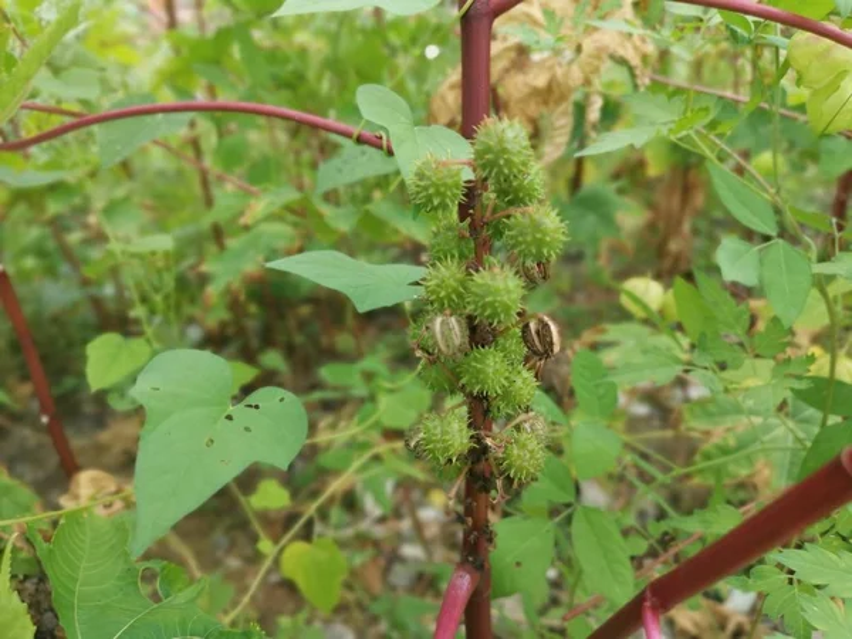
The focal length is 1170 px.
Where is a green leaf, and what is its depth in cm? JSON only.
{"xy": [202, 436], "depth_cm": 42.3}
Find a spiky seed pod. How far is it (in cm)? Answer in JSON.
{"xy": [503, 151], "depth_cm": 41.2}
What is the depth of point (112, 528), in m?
0.461
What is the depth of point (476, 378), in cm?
43.4
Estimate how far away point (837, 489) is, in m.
0.390
